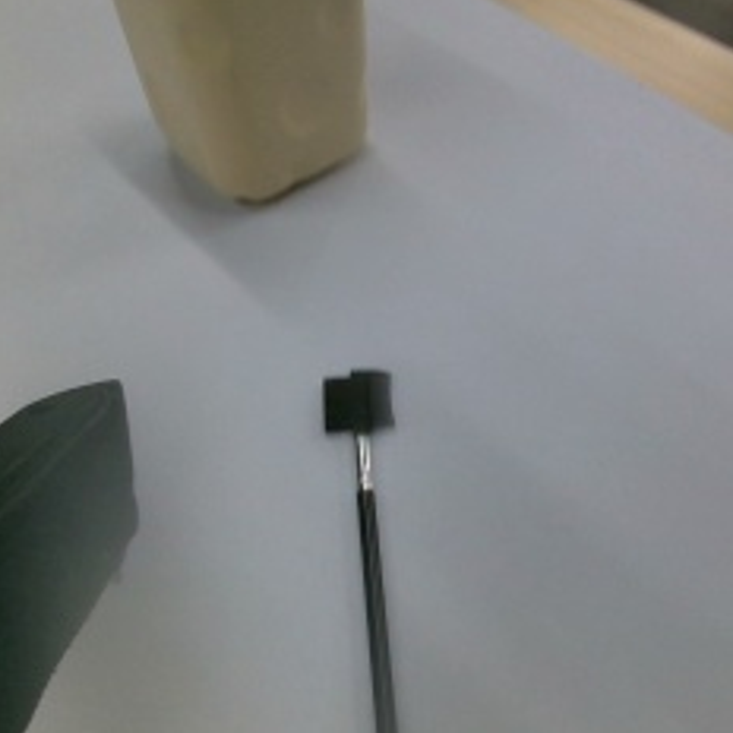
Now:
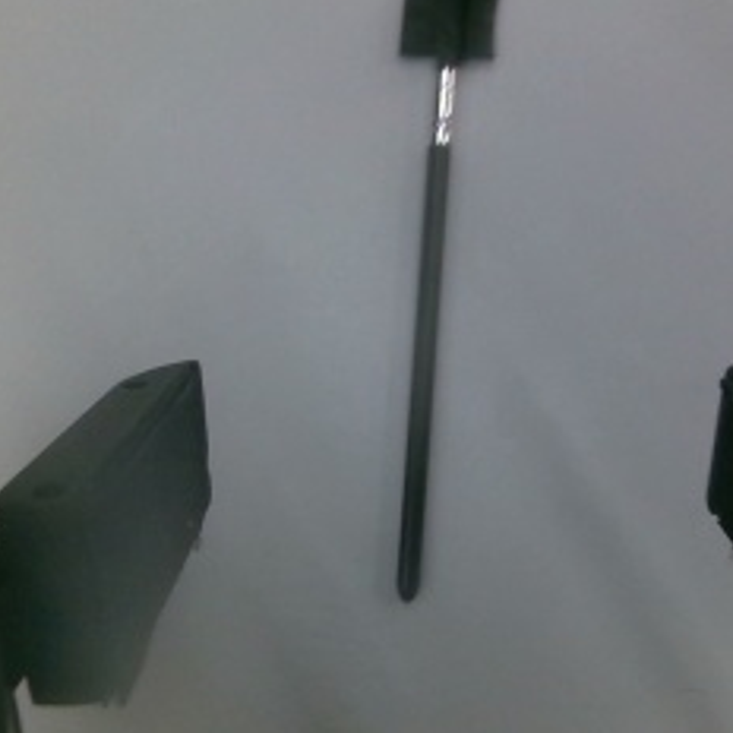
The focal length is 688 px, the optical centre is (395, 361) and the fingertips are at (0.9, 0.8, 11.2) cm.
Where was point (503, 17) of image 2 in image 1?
[396, 401]
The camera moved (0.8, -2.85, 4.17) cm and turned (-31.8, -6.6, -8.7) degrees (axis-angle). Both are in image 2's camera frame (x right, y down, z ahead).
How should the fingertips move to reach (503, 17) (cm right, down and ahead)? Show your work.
Match in image 1: (396, 401)
Lens distortion: small, but the shift is too small to rely on once the turn is undone
Depth ≈ 18.1 cm
Right of the camera = (x − centre x) × depth ÷ focal length = (503 − 395) × 18.1 ÷ 688 = 2.8 cm
Down from the camera = (y − centre y) × depth ÷ focal length = (17 − 361) × 18.1 ÷ 688 = -9.1 cm
From the fingertips = (right, down, depth) − fingertips = (2.8, -9.1, 18.1) − (0.9, 0.8, 11.2) = (1.9, -9.9, 6.9) cm
Would the fingertips close on that exact spot? no
